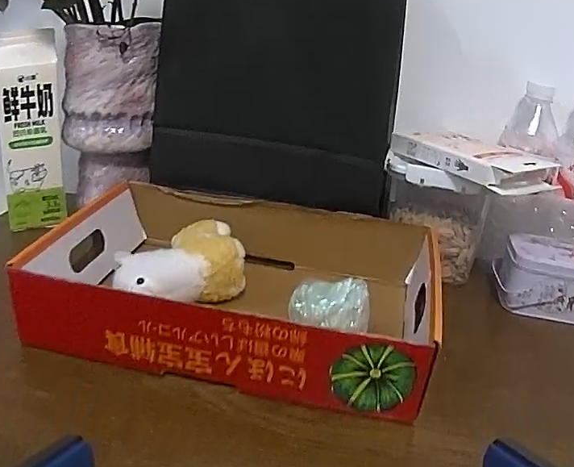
Operator: Looking at this photo, is the spot at pixel x=149, y=351 or the spot at pixel x=74, y=25 farther from where the picture was taken?
A: the spot at pixel x=74, y=25
B: the spot at pixel x=149, y=351
Robot: A: the spot at pixel x=74, y=25
Operator: closer one? the spot at pixel x=395, y=191 / the spot at pixel x=415, y=321
A: the spot at pixel x=415, y=321
B: the spot at pixel x=395, y=191
Robot: A: the spot at pixel x=415, y=321
Operator: Find the distance between the spot at pixel x=415, y=321 and the spot at pixel x=395, y=191.
A: 0.345 m
B: 0.166 m
C: 0.718 m
Robot: B: 0.166 m
Operator: If I'm looking through this camera, how far away is the spot at pixel x=423, y=118?
A: 0.345 m
B: 0.679 m
Robot: B: 0.679 m
Operator: Based on this photo, what's the distance between the spot at pixel x=174, y=349 and the spot at pixel x=423, y=118?
A: 0.413 m
B: 1.115 m
C: 0.679 m
Robot: A: 0.413 m
